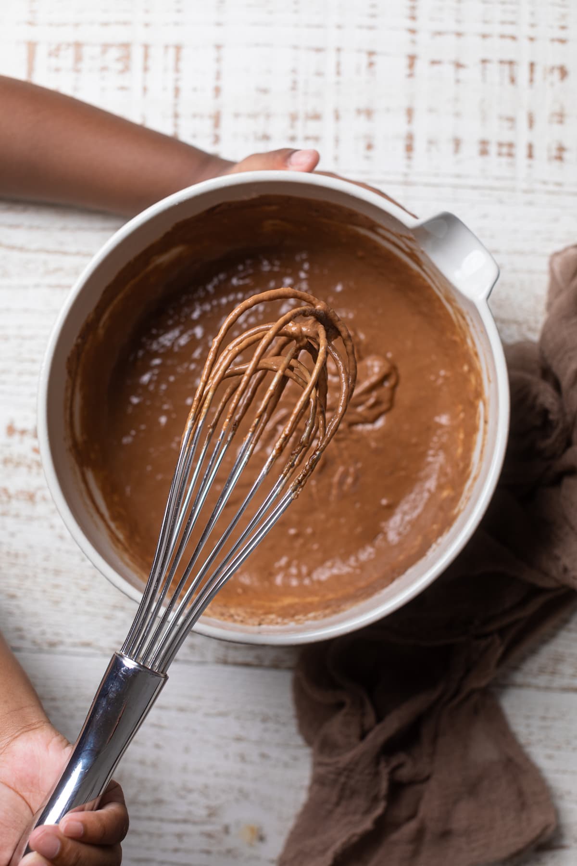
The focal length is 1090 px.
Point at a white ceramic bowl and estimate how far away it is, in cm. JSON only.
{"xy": [398, 230], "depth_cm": 52.1}
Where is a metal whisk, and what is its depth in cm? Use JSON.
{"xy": [209, 521], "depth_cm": 45.2}
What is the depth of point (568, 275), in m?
0.58
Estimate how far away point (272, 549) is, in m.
0.58
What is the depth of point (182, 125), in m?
0.60
